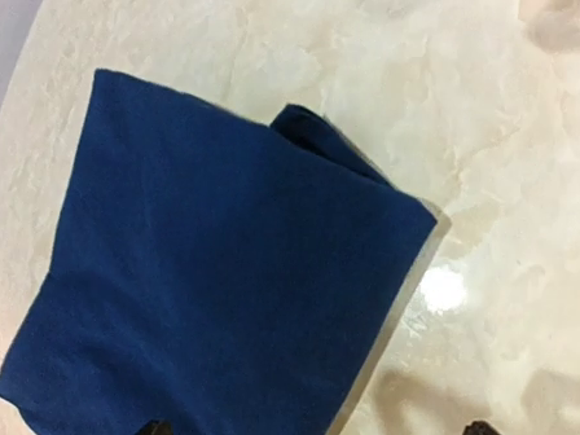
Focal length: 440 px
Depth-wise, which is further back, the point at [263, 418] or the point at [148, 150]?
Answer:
The more distant is the point at [148, 150].
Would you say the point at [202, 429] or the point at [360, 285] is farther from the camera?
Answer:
The point at [202, 429], I'd say.
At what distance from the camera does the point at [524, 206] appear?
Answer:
14.6 cm, roughly.
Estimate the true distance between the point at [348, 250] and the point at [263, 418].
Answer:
Around 7.6 cm, point to point.
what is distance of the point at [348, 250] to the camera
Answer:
Looks like 15.4 cm.
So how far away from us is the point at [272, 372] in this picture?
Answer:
Roughly 16.0 cm from the viewpoint.
